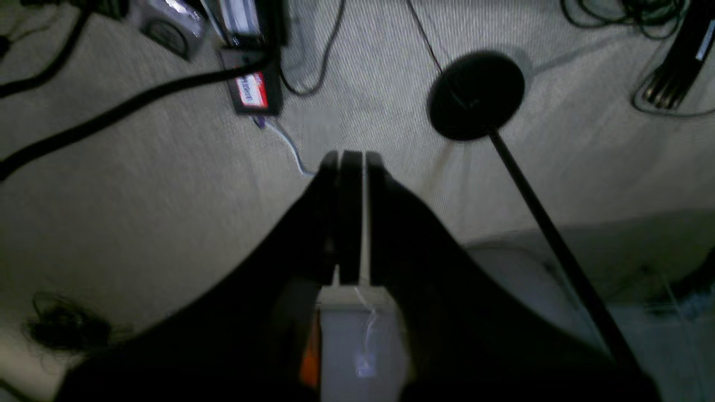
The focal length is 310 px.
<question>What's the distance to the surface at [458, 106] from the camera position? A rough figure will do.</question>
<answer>Roughly 686 millimeters</answer>
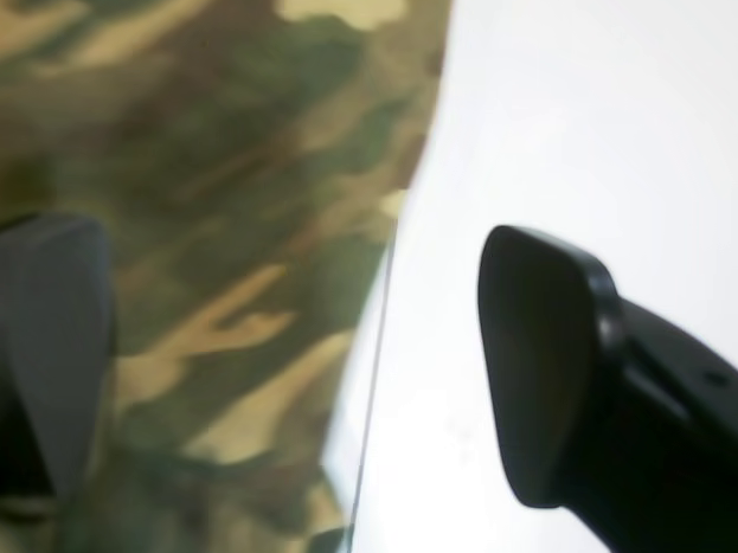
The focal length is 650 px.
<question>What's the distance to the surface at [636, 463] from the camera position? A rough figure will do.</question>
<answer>Roughly 74 millimeters</answer>
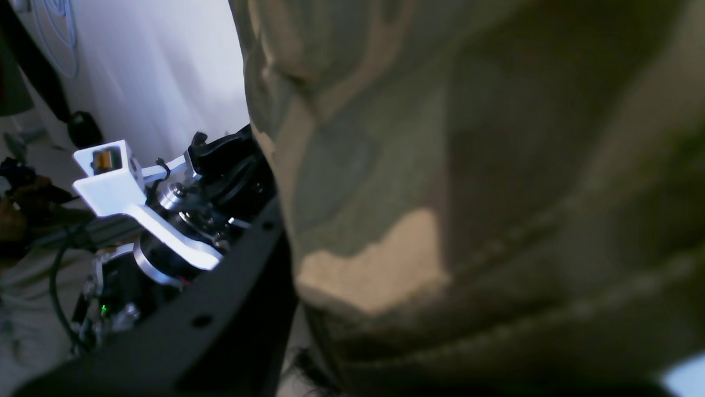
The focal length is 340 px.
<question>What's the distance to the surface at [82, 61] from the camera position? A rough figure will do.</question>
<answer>Roughly 487 millimeters</answer>
